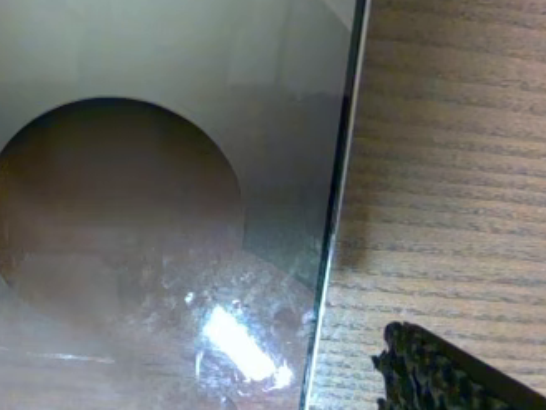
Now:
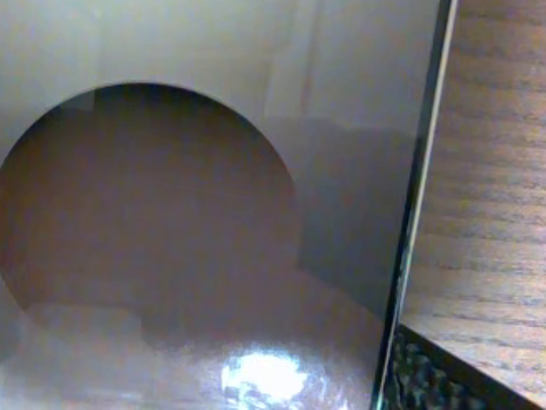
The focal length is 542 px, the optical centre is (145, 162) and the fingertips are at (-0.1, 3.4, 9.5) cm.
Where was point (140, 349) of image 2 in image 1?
[111, 322]
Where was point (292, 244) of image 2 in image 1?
[239, 233]
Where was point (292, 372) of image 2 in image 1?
[240, 338]
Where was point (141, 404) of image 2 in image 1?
[114, 367]
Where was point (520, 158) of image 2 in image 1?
[429, 156]
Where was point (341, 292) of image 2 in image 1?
[278, 270]
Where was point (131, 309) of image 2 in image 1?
[105, 285]
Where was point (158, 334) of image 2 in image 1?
[127, 308]
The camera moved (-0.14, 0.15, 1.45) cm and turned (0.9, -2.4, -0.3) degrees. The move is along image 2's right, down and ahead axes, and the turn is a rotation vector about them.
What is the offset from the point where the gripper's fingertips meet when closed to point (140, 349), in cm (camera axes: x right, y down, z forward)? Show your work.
Same point in image 1: (111, 322)
Lens distortion: small
With the camera's turn undone = (111, 322) rotated by (-0.9, 2.4, 0.3) degrees = (133, 331)
Shift in y = 331 − 349 = -18 px
Pixels from centre = 331 − 162 = 169 px
Depth = (focal length × move down − pixels from centre × move ahead) / shift = (542 × 0.15 − 169 × 1.45) / (-18) = (81.3 − 245.05) / (-18) = -163.75 / (-18) = 9.1 cm
Right of the camera = (x − centre x) × depth / focal length = (140 − 145) × 9.1 / 542 = -0.1 cm
Down from the camera = (y − centre y) × depth / focal length = (349 − 162) × 9.1 / 542 = 3.1 cm
From the fingertips = (right, down, depth) − fingertips = (-0.1, 3.1, 9.1) − (-0.1, 3.4, 9.5) = (0.0, -0.3, -0.4) cm
Is that point where the fingertips would close? yes
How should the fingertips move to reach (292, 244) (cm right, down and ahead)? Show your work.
Same point in image 1: (239, 233)
Lens distortion: small
With the camera's turn undone = (239, 233) rotated by (-0.9, 2.4, 0.3) degrees = (262, 243)
Shift in x = 262 − 292 = -30 px
Pixels from centre = 262 − 145 = 117 px
Depth = (focal length × move right − pixels from centre × move ahead) / shift = (542 × (-0.14) − 117 × 1.45) / (-30) = (-75.88 − 169.65) / (-30) = -245.53 / (-30) = 8.2 cm
Right of the camera = (x − centre x) × depth / focal length = (292 − 145) × 8.2 / 542 = 2.2 cm
Down from the camera = (y − centre y) × depth / focal length = (244 − 162) × 8.2 / 542 = 1.2 cm
From the fingertips = (right, down, depth) − fingertips = (2.2, 1.2, 8.2) − (-0.1, 3.4, 9.5) = (2.3, -2.2, -1.3) cm
Is that point where the fingertips would close? no
